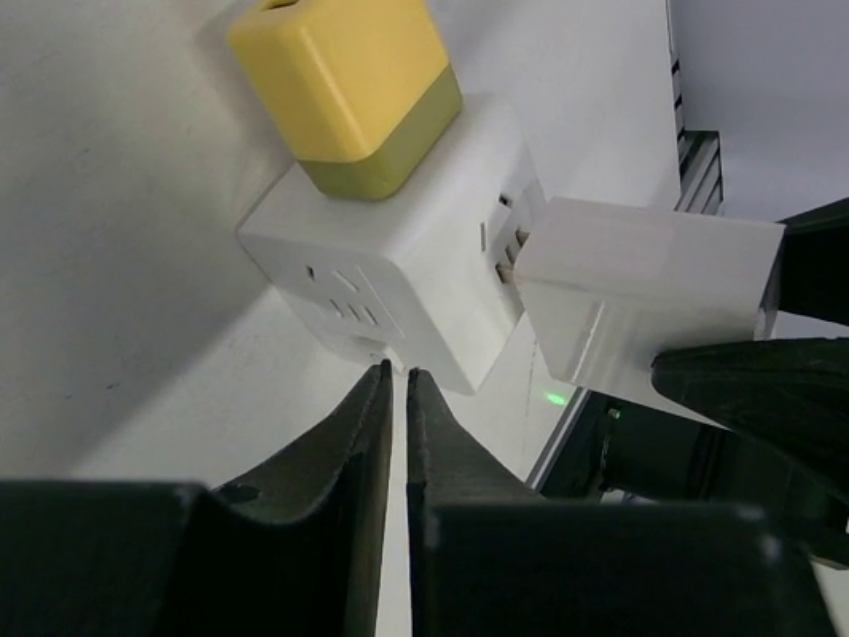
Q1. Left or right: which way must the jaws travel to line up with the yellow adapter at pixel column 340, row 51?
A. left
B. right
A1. A.

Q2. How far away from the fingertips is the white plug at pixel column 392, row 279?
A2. 2.5 cm

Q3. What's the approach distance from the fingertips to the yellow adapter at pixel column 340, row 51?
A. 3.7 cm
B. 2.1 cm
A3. A.

